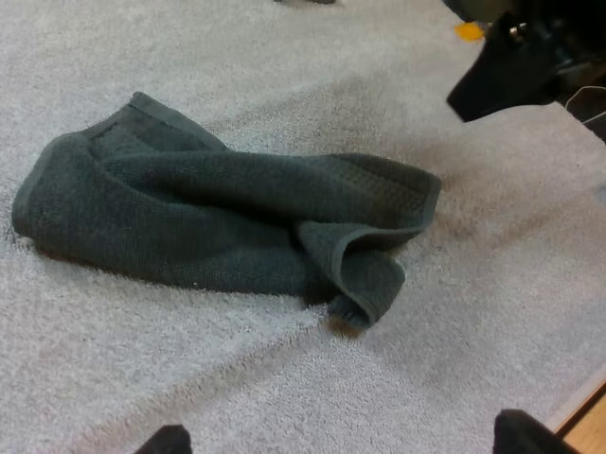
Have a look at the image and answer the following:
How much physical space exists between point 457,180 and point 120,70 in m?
0.277

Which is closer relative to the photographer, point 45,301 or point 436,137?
point 45,301

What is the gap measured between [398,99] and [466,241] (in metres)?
0.148

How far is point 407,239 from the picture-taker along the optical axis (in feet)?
1.376

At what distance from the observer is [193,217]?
0.365 meters

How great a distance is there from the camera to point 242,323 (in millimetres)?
351

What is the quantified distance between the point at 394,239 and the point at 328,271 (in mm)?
63

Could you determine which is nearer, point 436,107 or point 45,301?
point 45,301

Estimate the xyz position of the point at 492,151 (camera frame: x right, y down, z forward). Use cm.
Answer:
(15.9, -7.5, 51.7)

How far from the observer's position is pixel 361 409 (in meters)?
0.344

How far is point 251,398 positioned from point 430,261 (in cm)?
17.1

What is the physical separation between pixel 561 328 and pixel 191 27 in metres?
0.373

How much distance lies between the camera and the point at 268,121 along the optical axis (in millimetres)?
445

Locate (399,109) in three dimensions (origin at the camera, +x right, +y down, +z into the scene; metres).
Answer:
(0.074, -0.111, 0.506)

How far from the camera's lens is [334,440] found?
329mm

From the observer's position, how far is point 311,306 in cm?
37.2

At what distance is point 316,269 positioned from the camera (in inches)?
15.16

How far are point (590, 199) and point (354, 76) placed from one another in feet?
0.787

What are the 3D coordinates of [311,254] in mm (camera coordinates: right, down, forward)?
(-2, 13, 383)

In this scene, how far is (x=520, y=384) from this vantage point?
38.9 centimetres
